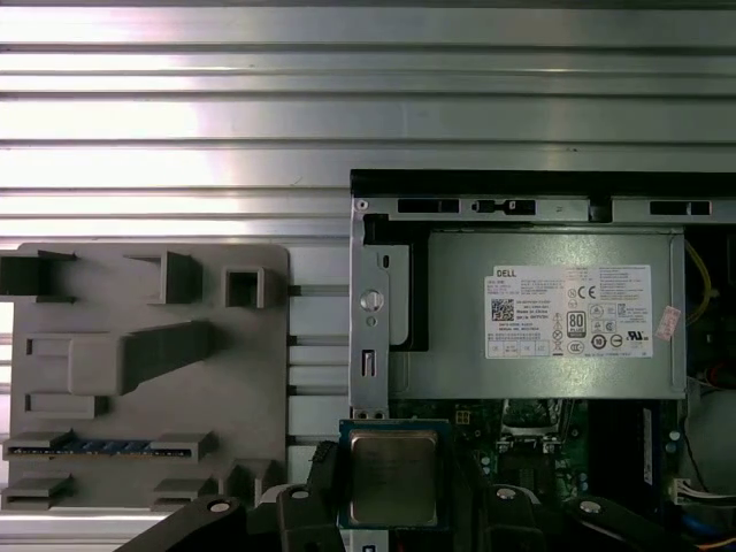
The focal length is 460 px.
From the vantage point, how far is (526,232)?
0.684ft

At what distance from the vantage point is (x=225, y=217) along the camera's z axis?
1.216 ft

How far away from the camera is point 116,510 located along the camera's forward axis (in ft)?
1.174

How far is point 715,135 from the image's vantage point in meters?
0.372

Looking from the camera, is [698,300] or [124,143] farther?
[124,143]

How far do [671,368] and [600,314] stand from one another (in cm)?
4.1

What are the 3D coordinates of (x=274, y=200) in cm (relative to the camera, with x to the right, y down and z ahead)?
(-7.5, -6.6, 37.1)

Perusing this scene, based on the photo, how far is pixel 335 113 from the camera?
37.3 cm

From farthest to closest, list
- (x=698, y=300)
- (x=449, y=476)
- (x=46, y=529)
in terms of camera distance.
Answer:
(x=46, y=529)
(x=698, y=300)
(x=449, y=476)

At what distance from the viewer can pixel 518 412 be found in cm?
34.8

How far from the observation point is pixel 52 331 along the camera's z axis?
360 millimetres

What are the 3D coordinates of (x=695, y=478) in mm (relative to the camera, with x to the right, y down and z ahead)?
(259, 155, 354)

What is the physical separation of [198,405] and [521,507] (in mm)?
308

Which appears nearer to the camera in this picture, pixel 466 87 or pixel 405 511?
pixel 405 511

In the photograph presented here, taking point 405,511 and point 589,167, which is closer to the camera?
point 405,511

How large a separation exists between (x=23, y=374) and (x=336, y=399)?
0.250m

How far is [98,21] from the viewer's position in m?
0.375

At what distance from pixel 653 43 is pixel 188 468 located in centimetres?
51.2

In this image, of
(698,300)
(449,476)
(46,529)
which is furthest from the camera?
(46,529)

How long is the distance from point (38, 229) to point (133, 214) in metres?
0.080

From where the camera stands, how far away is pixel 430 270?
20.8 cm

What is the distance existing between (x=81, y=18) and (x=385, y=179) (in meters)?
0.352

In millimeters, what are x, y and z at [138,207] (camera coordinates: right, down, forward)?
(-187, -61, 371)
